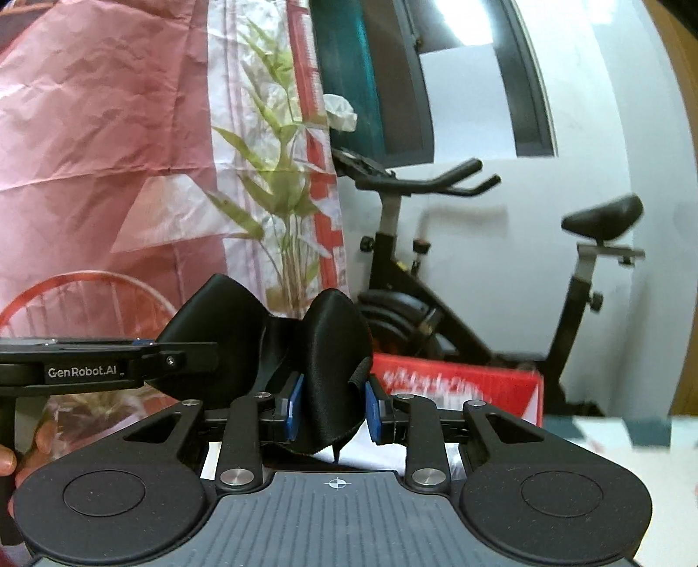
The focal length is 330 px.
<question>For this image, determine the depth of pixel (382, 254).</question>
<answer>roughly 95 cm</answer>
<question>From where this photo was taken, how far away is pixel (612, 344)?</question>
<answer>roughly 82 cm</answer>
<question>distance from camera to pixel (357, 274)?</question>
<answer>roughly 105 cm</answer>
<question>Which one is more distant from the lens: pixel (425, 344) or pixel (123, 288)?</question>
<answer>pixel (425, 344)</answer>
<question>What depth does the camera see pixel (572, 82) at?</question>
<answer>roughly 66 cm</answer>
